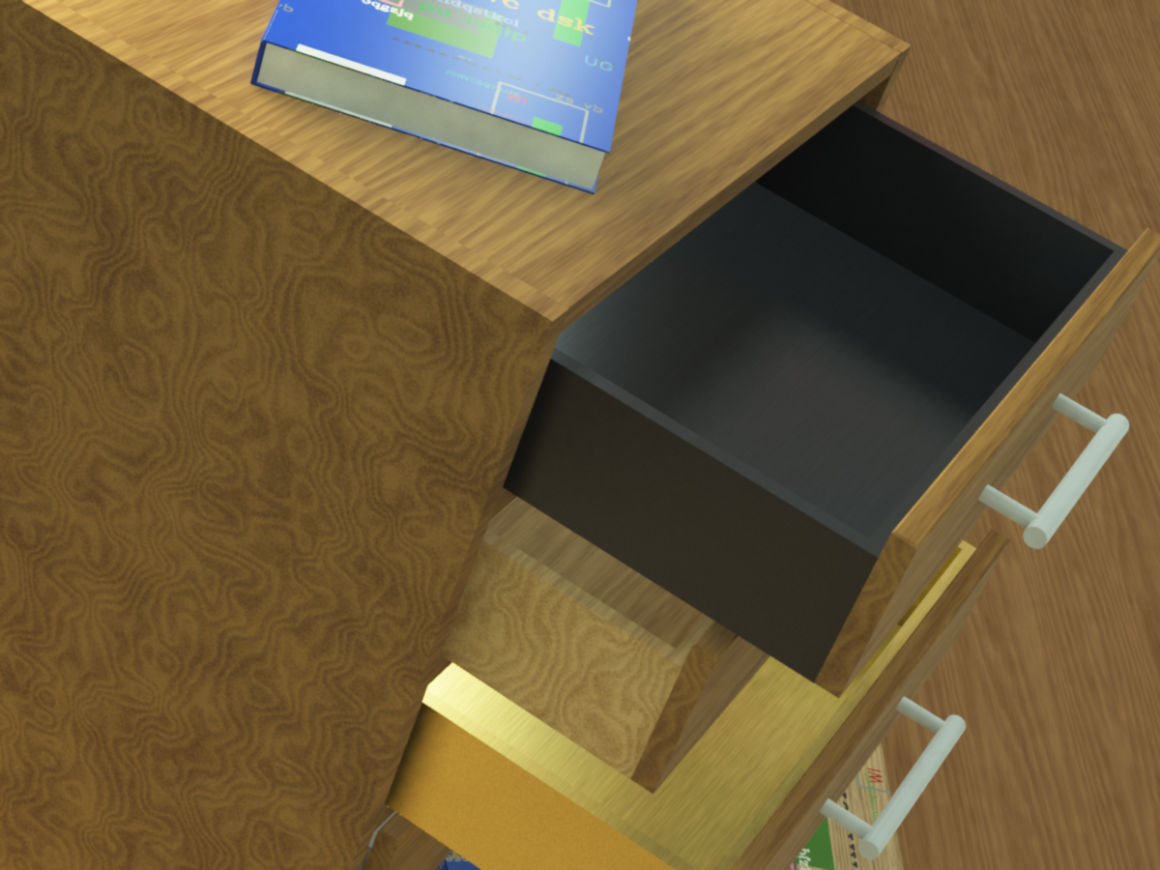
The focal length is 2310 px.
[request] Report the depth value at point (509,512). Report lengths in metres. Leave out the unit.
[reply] 1.14
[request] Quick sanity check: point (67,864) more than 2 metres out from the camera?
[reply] no
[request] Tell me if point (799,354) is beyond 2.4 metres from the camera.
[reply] no
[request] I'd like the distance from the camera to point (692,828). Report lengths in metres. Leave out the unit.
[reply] 1.16
